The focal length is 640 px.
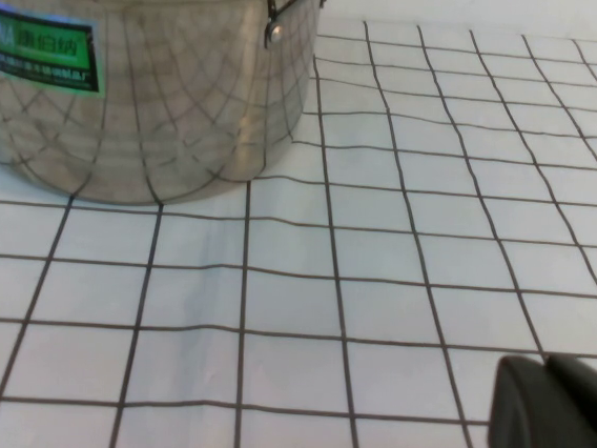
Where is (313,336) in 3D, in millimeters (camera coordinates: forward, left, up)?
(303, -7, -53)

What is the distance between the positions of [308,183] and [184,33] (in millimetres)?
134

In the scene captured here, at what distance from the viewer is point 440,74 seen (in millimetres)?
513

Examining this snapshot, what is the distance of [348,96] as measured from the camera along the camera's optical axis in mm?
471

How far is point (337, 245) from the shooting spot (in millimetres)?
352

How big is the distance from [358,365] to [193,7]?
175mm

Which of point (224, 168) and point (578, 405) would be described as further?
point (224, 168)

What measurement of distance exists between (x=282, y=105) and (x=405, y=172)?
0.096 meters

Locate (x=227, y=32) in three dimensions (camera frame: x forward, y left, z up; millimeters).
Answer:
(293, 32, 88)

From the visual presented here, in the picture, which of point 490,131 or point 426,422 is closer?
point 426,422

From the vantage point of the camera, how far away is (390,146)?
429mm

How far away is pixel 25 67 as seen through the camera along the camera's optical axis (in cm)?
29.2

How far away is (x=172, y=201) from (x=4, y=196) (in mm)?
89

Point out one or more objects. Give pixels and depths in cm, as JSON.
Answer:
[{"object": "pot", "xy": [132, 92], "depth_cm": 29.8}]

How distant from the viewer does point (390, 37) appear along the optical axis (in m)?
0.547

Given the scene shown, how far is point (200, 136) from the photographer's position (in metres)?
0.334

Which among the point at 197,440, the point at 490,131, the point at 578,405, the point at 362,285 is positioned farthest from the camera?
the point at 490,131

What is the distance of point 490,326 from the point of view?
32.2cm
